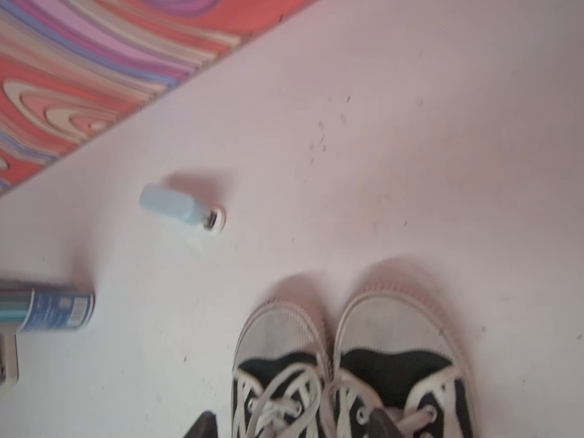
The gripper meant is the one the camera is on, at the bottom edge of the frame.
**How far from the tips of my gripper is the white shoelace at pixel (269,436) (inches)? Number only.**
5.9

